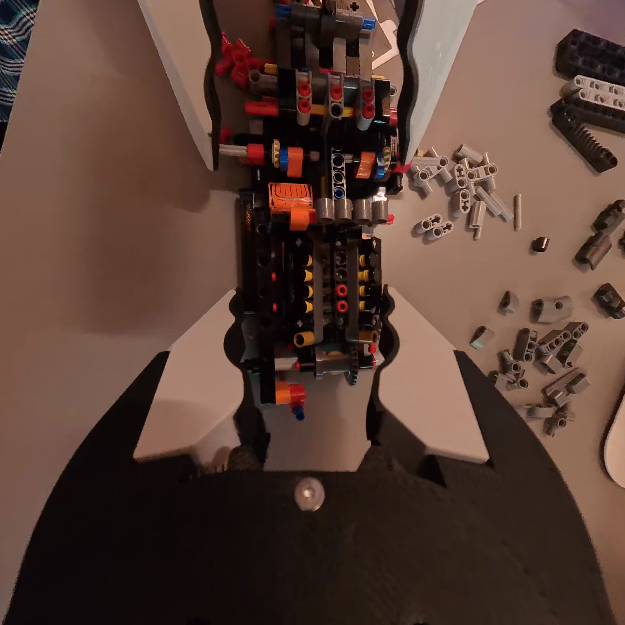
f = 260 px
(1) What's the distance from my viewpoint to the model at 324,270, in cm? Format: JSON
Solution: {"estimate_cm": 14.0}
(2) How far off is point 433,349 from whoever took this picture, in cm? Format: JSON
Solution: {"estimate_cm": 9.0}
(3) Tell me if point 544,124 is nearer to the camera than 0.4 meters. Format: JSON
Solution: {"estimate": true}
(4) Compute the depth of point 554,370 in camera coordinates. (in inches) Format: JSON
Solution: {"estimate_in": 7.2}
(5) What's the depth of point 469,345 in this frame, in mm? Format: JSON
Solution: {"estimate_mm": 181}
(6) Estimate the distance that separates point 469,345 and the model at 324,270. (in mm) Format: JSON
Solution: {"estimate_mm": 119}
